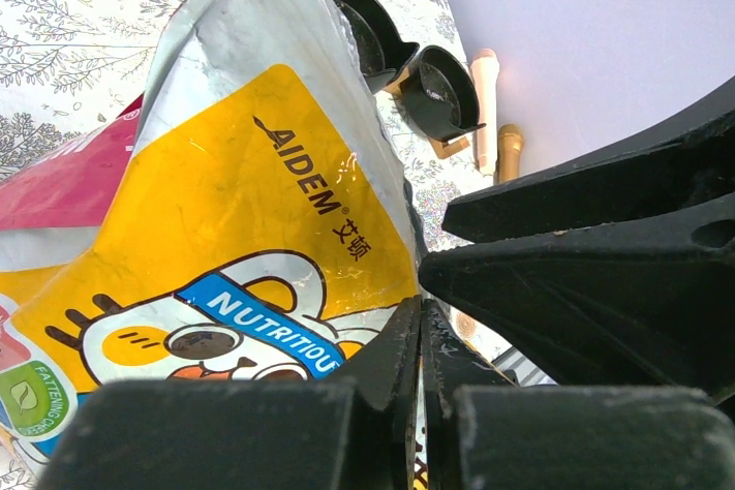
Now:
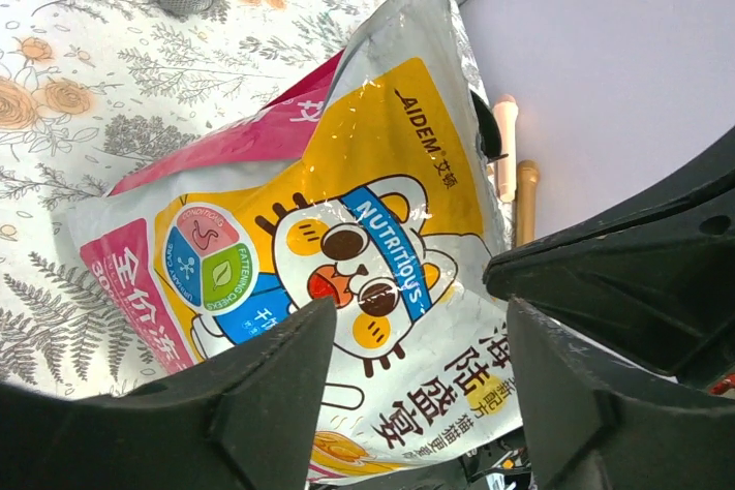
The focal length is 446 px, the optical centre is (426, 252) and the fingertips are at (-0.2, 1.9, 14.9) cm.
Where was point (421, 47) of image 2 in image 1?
[285, 46]
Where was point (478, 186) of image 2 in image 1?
[407, 242]
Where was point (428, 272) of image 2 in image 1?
[348, 349]
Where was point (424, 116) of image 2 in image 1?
[308, 157]
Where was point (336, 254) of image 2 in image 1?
[197, 354]
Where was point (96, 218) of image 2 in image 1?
out of view
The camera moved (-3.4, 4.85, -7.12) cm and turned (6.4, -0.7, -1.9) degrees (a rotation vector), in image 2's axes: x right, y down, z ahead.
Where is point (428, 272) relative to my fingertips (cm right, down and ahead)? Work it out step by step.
Same point in image 1: (348, 349)
Lens distortion: small
Corrected for the turn = (348, 349) rotated by (-6.4, 0.7, 1.9) degrees = (347, 400)
Shift in y = 400 - 272 = 128 px
Pixels from centre = 400 - 252 = 148 px
Depth = (focal length * move down - pixels from centre * move ahead) / shift = (446 * 4.85 - 148 * (-7.12)) / 128 = (2163.1 - (-1053.76)) / 128 = 3216.86 / 128 = 25.1 cm
Right of the camera = (x - centre x) * depth / focal length = (428 - 426) * 25.1 / 446 = 0.1 cm
Down from the camera = (y - centre y) * depth / focal length = (272 - 252) * 25.1 / 446 = 1.1 cm
From the fingertips = (right, down, depth) - fingertips = (0.1, 1.1, 25.1) - (-0.2, 1.9, 14.9) = (0.3, -0.8, 10.2) cm
Would the fingertips close on that exact spot? no
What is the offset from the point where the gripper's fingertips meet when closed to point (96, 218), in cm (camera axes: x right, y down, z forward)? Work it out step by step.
Same point in image 1: out of view, so can't triangulate
Estimated depth ~ 27.9 cm
Right of the camera ~ -20.9 cm
Down from the camera ~ -2.2 cm
From the fingertips = (right, down, depth) - fingertips = (-20.9, -2.2, 27.9) - (-0.2, 1.9, 14.9) = (-20.7, -4.1, 13.0) cm
Would the fingertips close on that exact spot? no
